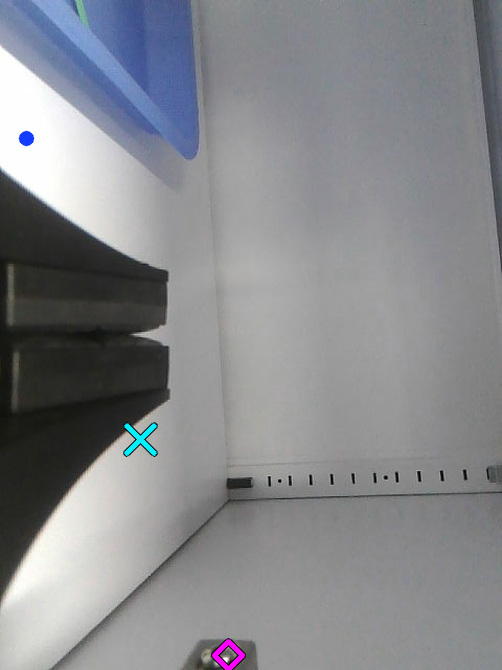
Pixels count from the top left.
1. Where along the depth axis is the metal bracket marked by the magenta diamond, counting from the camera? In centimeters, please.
13.8
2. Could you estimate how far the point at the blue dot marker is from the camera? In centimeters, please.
23.1
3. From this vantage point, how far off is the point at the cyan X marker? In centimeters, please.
32.8
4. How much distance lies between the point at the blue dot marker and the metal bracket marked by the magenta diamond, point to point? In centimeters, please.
21.8
